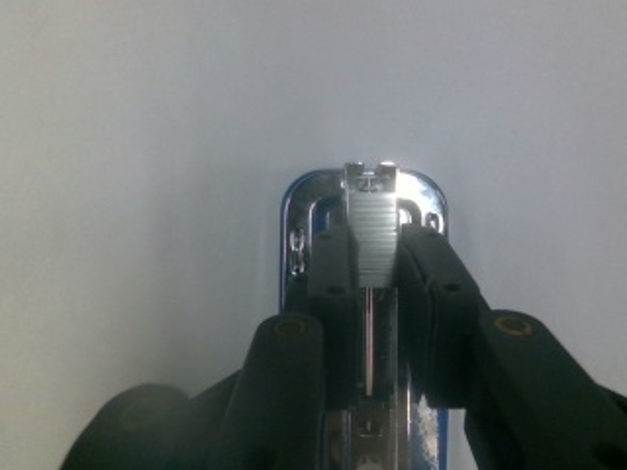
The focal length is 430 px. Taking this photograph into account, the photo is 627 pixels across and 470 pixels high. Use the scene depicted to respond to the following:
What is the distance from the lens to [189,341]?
0.150m

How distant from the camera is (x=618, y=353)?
13.7 cm

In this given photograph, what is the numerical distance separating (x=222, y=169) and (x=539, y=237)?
115 millimetres

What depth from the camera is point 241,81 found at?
0.524 feet

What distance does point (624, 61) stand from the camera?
0.489 feet

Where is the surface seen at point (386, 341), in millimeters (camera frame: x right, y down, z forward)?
(17, 24, 96)

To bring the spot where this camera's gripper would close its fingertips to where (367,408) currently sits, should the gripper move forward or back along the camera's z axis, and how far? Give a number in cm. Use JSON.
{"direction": "back", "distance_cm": 1.8}

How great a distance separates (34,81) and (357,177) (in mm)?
141

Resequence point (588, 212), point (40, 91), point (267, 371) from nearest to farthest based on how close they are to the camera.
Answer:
point (267, 371) → point (588, 212) → point (40, 91)

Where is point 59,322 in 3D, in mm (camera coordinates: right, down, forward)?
(-89, 31, 154)

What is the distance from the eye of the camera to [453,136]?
0.151 metres

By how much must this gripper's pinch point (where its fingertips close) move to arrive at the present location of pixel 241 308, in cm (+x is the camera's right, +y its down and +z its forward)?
(-4.0, 1.7, 3.8)

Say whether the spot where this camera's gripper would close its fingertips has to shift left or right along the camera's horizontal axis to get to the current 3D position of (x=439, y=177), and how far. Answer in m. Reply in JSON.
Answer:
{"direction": "right", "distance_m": 0.030}

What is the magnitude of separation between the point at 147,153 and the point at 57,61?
52mm

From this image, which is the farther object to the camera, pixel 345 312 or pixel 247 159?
pixel 247 159

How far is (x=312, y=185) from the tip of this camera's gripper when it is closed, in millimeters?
40

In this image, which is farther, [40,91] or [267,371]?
[40,91]

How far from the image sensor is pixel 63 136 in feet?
0.533

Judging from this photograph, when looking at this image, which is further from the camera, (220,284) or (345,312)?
(220,284)

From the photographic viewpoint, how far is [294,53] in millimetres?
159

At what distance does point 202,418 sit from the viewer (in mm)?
62

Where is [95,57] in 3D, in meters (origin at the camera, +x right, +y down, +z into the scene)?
(-0.083, -0.067, 0.165)

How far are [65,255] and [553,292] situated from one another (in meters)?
0.173

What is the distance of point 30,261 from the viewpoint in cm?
15.8

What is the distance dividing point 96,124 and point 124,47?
0.103ft

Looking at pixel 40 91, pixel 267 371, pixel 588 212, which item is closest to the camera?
pixel 267 371

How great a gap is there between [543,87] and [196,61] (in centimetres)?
12.9
